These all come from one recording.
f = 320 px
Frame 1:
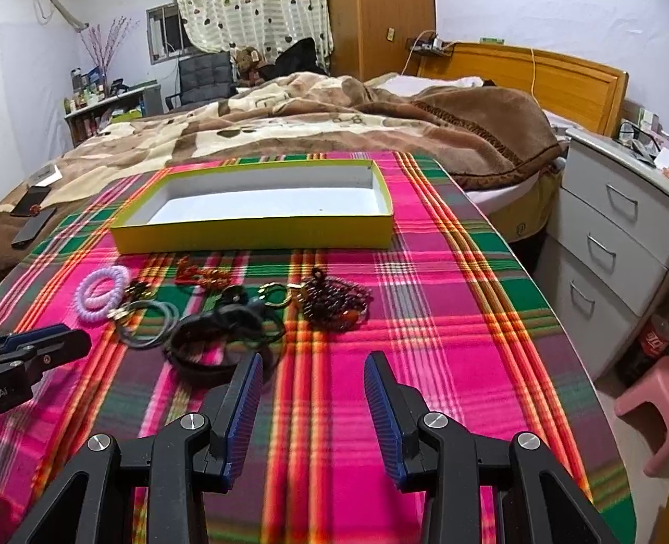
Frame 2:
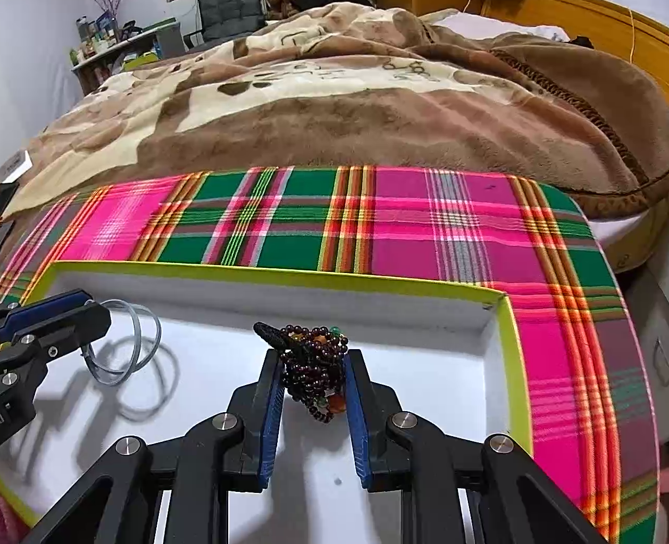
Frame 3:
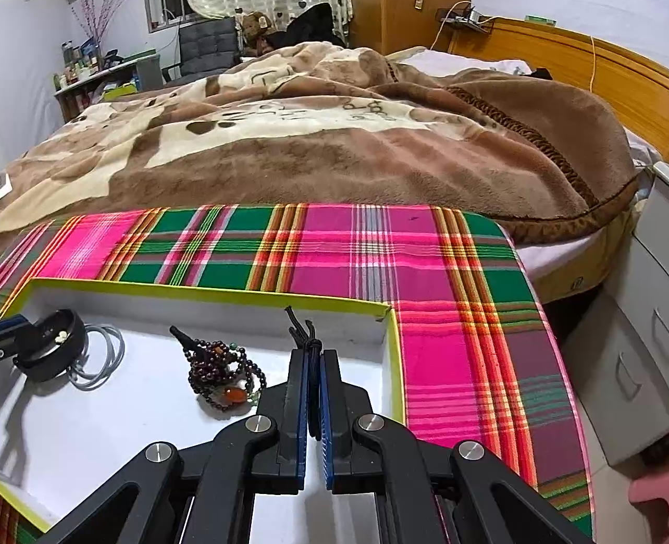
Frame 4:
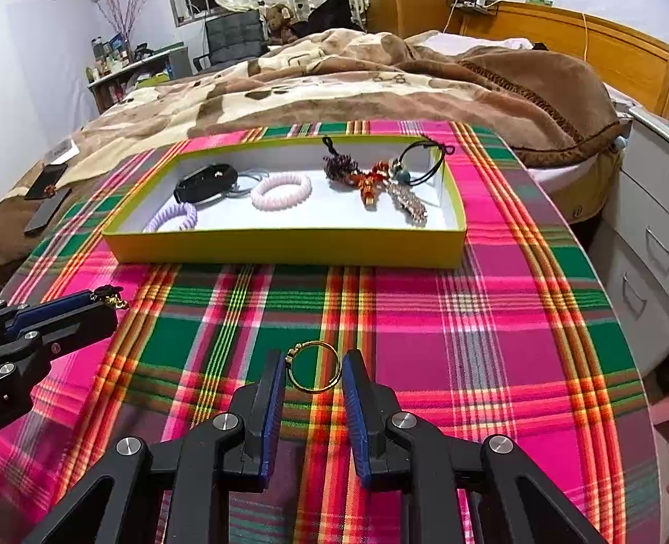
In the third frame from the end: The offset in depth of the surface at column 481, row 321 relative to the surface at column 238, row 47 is -28 inches.
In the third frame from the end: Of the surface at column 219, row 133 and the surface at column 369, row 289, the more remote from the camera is the surface at column 219, row 133.
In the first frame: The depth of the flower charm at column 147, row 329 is 8 inches.
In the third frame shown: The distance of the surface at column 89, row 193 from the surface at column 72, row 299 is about 17 inches.
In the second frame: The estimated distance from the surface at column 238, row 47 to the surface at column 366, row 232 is 41 inches.
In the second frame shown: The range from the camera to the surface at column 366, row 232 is 8 inches.
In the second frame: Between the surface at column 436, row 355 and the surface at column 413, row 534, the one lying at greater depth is the surface at column 436, row 355.
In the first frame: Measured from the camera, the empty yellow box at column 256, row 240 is 11 inches away.
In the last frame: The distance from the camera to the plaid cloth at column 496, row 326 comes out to 7 inches.
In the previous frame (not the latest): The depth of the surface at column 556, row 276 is 19 inches.
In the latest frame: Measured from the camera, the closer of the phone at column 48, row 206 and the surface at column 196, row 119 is the phone at column 48, row 206.
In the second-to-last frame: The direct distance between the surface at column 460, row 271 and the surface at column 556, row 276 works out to 16 inches.
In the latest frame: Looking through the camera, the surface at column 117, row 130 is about 29 inches away.
